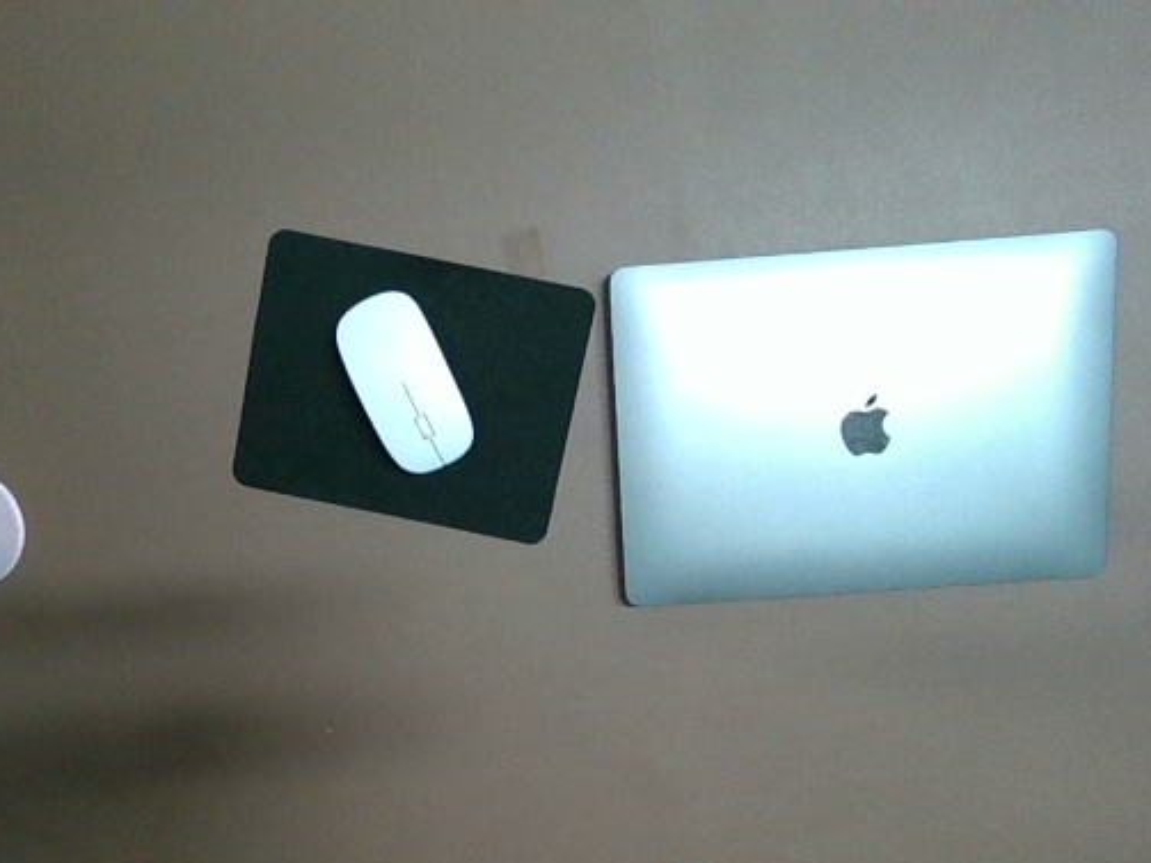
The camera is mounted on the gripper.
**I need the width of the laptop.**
20.8 cm

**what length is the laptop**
30.2 cm

